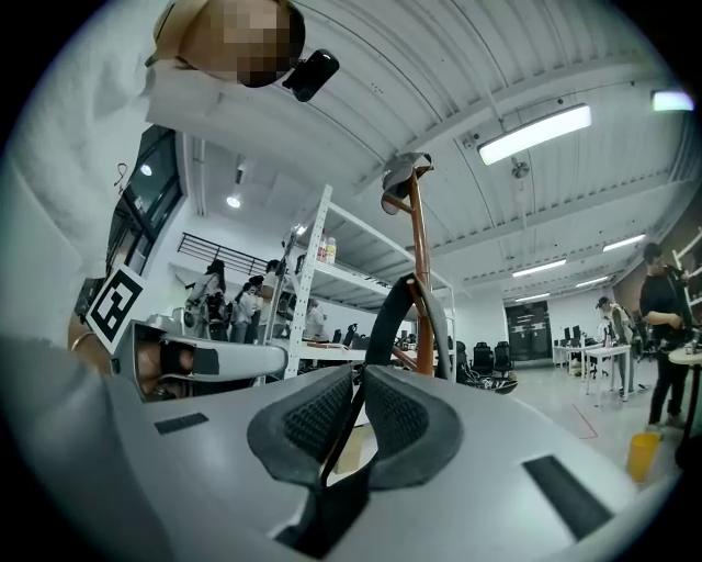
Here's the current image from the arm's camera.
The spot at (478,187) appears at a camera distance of 1.63 m.
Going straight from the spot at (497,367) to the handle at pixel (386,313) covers 5.83 m.
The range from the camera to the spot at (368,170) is 1.72 m.
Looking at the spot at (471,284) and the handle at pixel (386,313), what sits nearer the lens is the handle at pixel (386,313).
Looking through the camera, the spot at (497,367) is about 3.60 m away.
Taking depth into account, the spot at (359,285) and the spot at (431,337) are 0.70 m apart.
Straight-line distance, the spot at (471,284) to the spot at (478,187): 3.14 m.
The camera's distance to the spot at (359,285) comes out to 0.98 m.
